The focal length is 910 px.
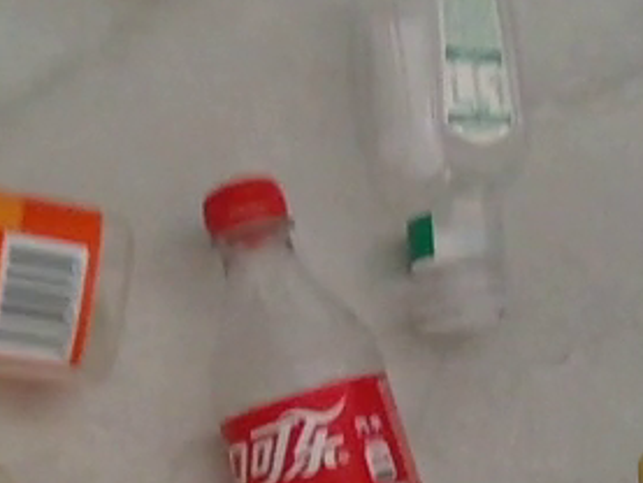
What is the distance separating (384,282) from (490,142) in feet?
0.241

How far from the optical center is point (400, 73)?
0.376 meters

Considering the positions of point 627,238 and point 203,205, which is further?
point 627,238

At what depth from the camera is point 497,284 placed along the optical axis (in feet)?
1.234

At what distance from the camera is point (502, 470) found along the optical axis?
1.261 ft

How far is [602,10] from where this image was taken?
525 mm

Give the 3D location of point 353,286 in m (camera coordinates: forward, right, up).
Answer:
(0.386, 0.014, -0.020)

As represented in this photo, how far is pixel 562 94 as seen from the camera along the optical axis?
1.596 feet

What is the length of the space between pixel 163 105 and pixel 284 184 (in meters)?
0.059

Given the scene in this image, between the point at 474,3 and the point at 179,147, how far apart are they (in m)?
0.133

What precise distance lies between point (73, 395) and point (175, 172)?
0.329 ft

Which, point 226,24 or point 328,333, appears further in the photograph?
point 226,24

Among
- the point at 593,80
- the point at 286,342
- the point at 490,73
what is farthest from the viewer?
the point at 593,80

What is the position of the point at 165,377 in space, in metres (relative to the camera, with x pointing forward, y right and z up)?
(0.335, -0.058, -0.051)

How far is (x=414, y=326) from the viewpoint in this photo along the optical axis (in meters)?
0.392

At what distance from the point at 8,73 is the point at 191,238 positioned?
0.302ft

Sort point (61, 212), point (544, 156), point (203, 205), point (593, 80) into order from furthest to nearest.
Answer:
point (593, 80) → point (544, 156) → point (203, 205) → point (61, 212)

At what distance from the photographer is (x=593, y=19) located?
0.518m

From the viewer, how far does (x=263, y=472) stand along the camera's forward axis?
0.293 m

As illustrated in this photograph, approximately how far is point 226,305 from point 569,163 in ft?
0.724

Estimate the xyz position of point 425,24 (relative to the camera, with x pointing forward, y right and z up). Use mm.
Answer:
(375, 42, 86)

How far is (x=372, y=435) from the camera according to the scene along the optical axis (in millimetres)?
293

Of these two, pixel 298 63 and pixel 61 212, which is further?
pixel 298 63
